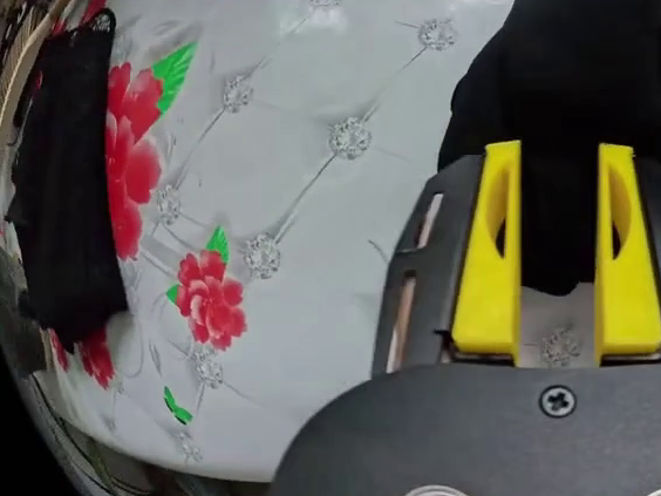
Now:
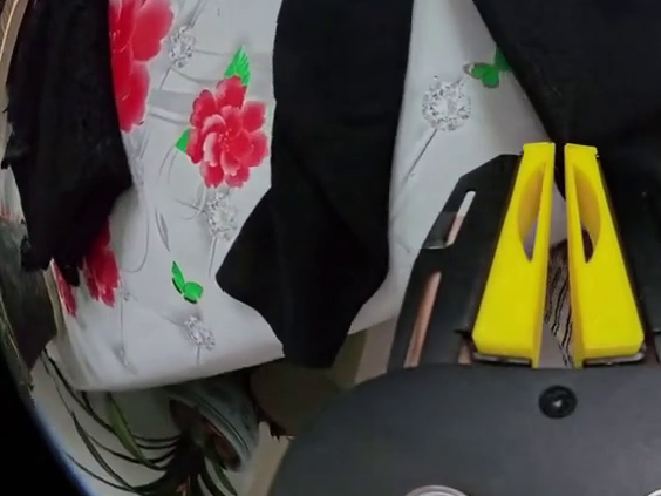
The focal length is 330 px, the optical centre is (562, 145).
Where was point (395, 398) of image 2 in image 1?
on the gripper
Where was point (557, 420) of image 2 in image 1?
on the gripper
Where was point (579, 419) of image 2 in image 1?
on the gripper
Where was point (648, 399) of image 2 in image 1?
on the gripper
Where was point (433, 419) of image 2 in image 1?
on the gripper
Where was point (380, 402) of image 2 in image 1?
on the gripper
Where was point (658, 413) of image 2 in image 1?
on the gripper
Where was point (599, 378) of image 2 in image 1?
on the gripper
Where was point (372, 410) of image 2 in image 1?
on the gripper
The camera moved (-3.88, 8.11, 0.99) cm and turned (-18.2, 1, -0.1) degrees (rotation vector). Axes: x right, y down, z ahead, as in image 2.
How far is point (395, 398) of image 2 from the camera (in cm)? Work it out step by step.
In image 1: it moves with the camera, so can't triangulate
Depth by eye ≈ 4.3 cm
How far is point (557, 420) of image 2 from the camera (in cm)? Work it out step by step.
In image 1: it moves with the camera, so can't triangulate
Depth by eye ≈ 4.3 cm
